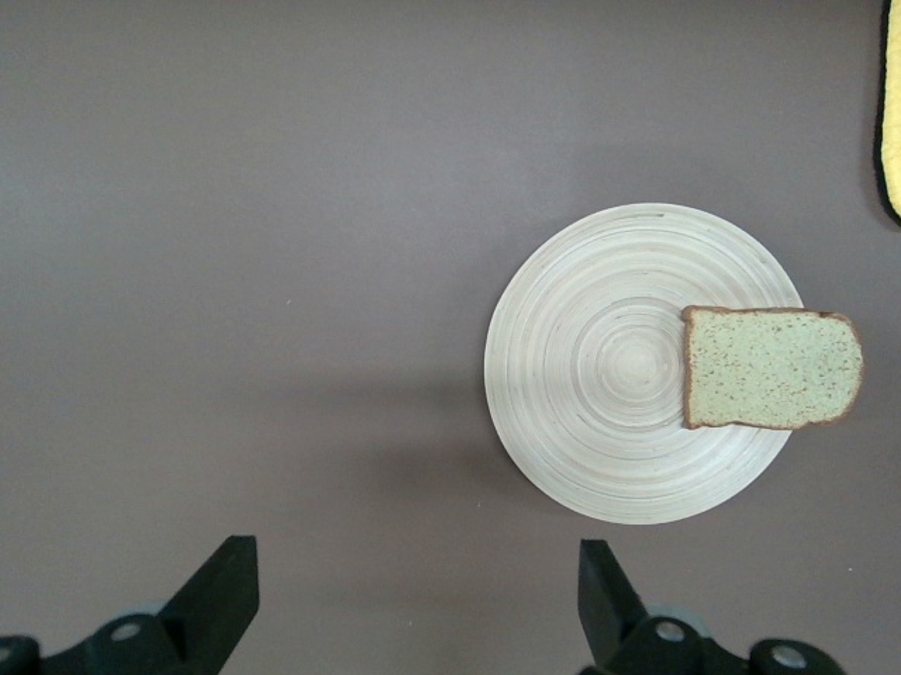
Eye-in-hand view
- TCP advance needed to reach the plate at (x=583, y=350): 36.6 centimeters.
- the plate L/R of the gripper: Right.
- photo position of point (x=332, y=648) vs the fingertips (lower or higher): Lower.
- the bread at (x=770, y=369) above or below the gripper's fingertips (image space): Above.
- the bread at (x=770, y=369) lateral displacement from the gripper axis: 29.2 centimeters right.
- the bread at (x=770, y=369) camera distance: 48.4 centimeters.
